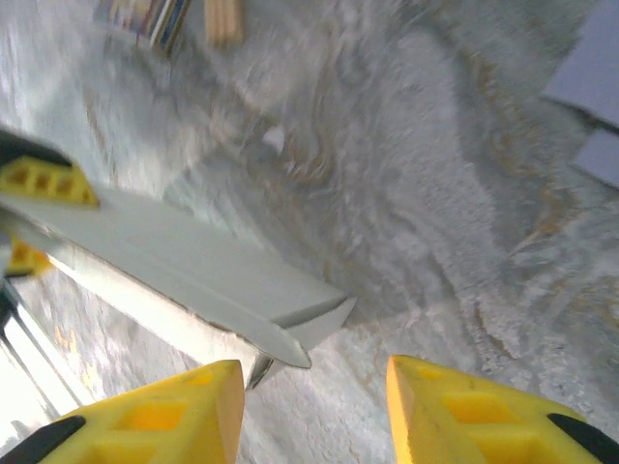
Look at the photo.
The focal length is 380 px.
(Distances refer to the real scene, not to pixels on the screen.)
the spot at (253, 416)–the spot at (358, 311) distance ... 118 mm
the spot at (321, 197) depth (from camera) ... 282 mm
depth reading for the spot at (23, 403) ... 377 mm
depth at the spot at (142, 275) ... 157 mm
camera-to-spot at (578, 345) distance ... 219 mm
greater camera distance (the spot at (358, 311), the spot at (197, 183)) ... the spot at (197, 183)
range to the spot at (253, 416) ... 290 mm
